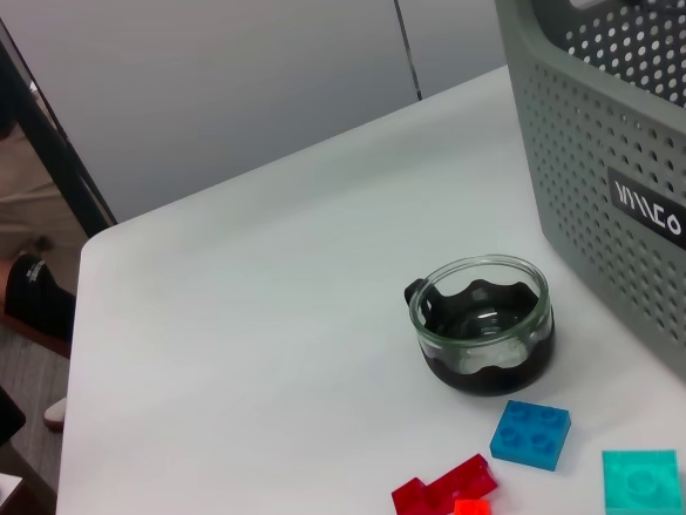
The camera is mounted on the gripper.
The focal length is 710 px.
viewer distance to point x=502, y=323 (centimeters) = 41.5
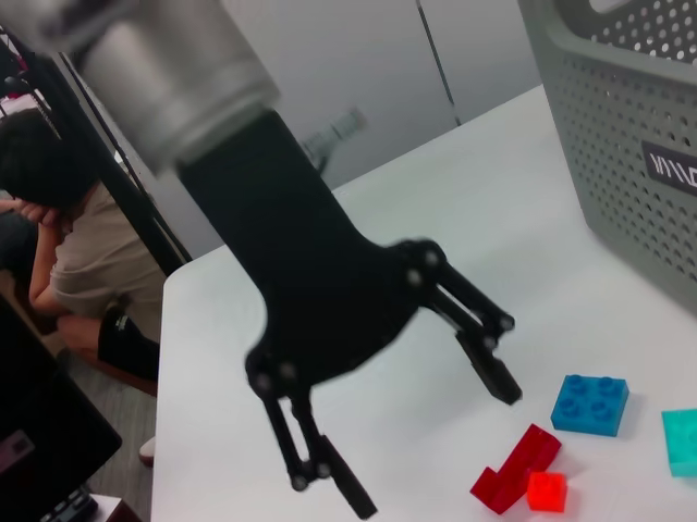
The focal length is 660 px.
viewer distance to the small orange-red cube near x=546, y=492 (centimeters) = 31.3
